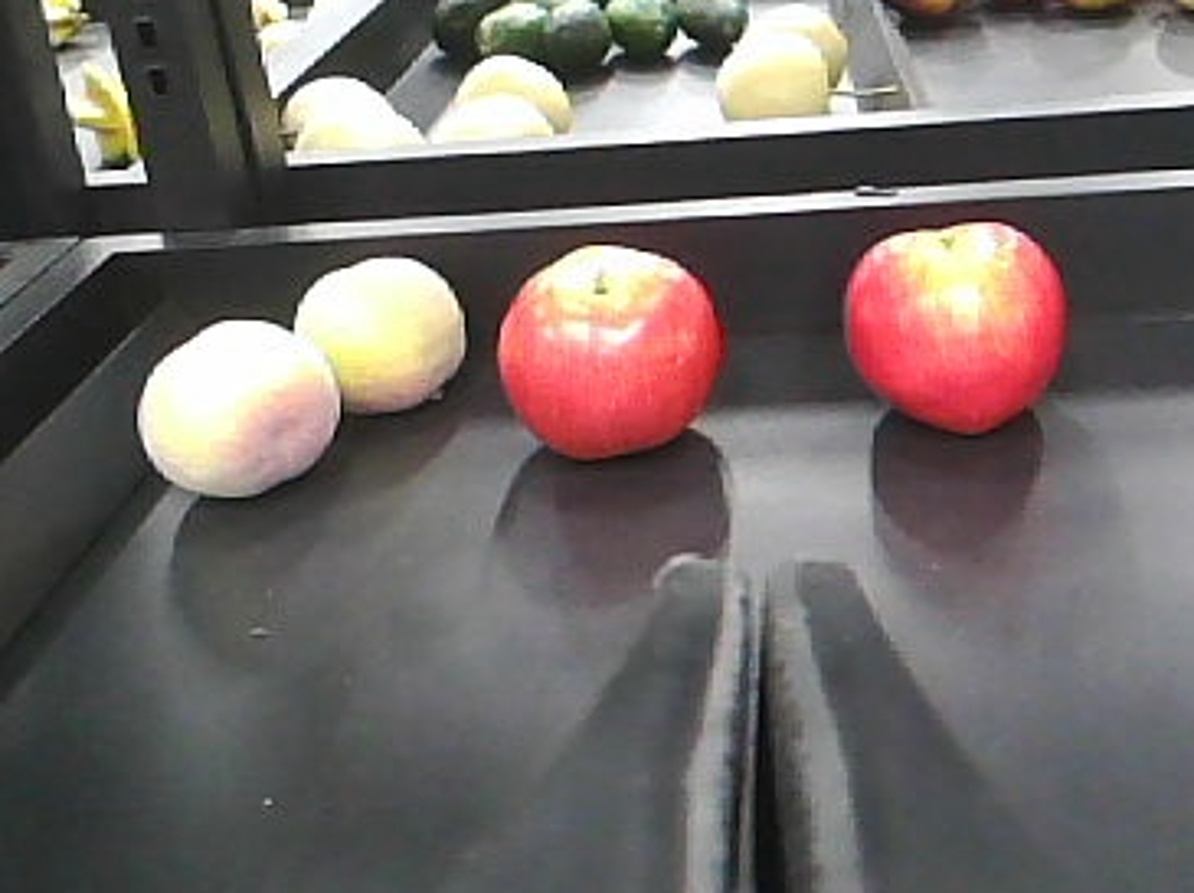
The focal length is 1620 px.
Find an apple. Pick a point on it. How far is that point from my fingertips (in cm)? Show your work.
Where the fingertips would meet: at (751, 680), depth ≈ 12.0 cm
Apple: at (950, 309), depth ≈ 69.3 cm
Ahead = object depth - fingertip depth = 69.3 - 12.0 = 57.3 cm
Right of the fingertips ≈ 8.6 cm
Down from the fingertips ≈ -1.6 cm
Total distance = sqrt(ahead^2 + right^2 + down^2) = sqrt(57.3^2 + 8.6^2 + (-1.6)^2) = 58.0 cm
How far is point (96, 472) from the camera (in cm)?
74.1
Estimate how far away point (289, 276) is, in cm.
84.2
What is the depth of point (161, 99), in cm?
84.2
